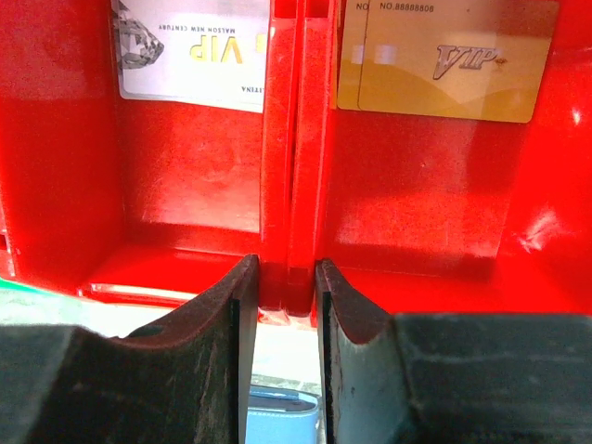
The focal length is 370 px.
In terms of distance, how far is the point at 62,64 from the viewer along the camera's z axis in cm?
16.1

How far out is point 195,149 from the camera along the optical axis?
0.665 feet

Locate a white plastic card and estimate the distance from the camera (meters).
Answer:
(194, 55), 0.184 meters

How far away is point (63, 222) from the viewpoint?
17.4 cm

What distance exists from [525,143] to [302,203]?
128 millimetres

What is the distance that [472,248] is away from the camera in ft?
0.664

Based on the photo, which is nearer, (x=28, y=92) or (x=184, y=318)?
(x=184, y=318)

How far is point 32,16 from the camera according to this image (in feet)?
0.471

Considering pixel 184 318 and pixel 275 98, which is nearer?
pixel 184 318

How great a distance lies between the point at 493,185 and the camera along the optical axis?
190mm

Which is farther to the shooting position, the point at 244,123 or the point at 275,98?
the point at 244,123

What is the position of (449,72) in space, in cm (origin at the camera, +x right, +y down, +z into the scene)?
(7.4, -7.2, 17.3)

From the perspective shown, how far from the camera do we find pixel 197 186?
0.210 meters

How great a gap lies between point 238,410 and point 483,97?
0.568 ft

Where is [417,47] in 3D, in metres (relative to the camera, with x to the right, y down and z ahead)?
(0.057, -0.083, 0.170)

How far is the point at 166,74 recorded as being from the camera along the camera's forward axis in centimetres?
18.9

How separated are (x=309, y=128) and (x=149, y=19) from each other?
11.5 centimetres

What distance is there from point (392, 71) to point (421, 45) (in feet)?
0.056
